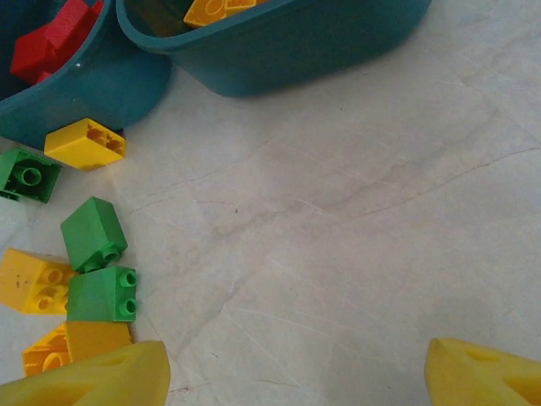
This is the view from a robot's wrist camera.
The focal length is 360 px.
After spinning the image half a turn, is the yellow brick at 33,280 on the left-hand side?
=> no
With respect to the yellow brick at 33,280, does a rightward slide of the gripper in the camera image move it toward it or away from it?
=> away from it
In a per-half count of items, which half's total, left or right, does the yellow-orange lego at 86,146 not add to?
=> right
